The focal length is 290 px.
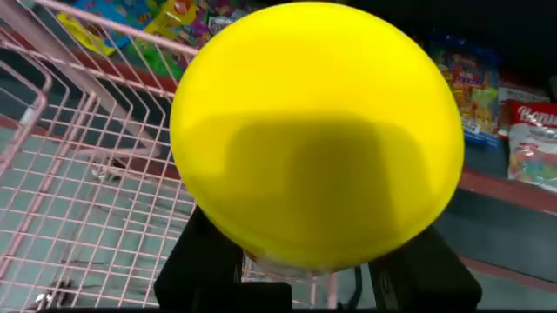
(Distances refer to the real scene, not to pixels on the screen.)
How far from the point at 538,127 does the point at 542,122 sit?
1.4 centimetres

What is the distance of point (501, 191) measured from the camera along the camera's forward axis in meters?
0.535

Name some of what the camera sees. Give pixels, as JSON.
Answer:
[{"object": "lid", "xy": [318, 130]}]

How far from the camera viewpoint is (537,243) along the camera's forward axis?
900 mm

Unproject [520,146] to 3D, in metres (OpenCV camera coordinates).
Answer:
(0.449, -0.029, 0.527)

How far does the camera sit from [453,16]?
0.566m

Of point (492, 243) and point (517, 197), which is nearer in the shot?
point (517, 197)

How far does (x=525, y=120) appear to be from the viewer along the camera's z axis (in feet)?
1.743

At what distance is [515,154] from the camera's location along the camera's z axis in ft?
1.731

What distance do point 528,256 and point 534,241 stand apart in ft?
0.181

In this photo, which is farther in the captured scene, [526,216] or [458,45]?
[526,216]

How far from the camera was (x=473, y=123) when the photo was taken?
0.518 metres

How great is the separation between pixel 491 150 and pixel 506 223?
541mm

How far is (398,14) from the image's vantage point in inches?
23.02

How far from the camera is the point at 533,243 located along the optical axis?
0.897 metres

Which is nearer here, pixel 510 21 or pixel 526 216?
pixel 510 21

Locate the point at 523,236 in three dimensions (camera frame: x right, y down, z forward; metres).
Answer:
(0.778, 0.239, 0.900)

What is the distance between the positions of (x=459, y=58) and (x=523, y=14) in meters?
0.125
